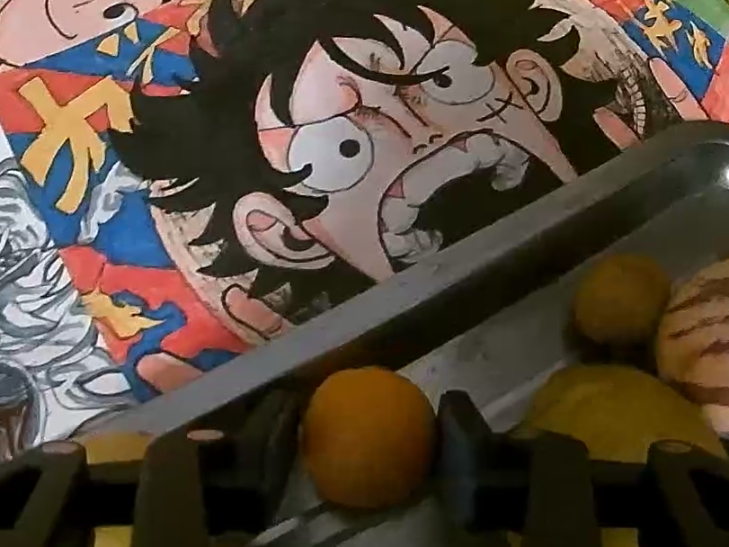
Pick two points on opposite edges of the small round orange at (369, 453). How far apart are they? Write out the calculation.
Actual size ≈ 3.5 cm
Opposite edges: (369, 365), (369, 512)
Size in pixels = 512 − 365 = 147 px
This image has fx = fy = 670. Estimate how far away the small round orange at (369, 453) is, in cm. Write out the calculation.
Distance from the camera = focal length × actual size ÷ size in pixels = 670 × 3.5 ÷ 147 = 16.0 cm
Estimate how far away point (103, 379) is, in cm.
17.9
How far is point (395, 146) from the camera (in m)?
0.223
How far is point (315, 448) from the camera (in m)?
0.150
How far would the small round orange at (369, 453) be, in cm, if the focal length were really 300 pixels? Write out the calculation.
Distance from the camera = focal length × actual size ÷ size in pixels = 300 × 3.5 ÷ 147 = 7.1 cm
